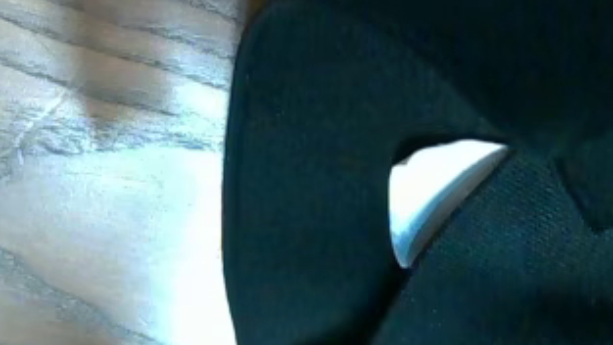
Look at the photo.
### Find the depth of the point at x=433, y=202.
about 5.6 inches

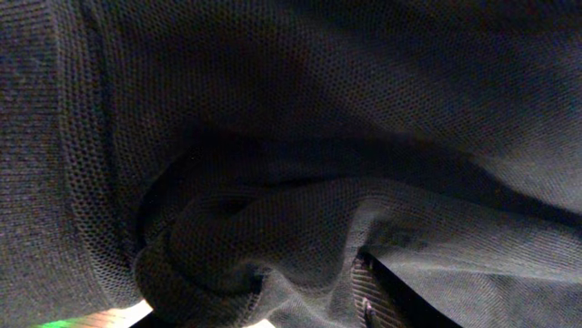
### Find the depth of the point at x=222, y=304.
about 2.7 inches

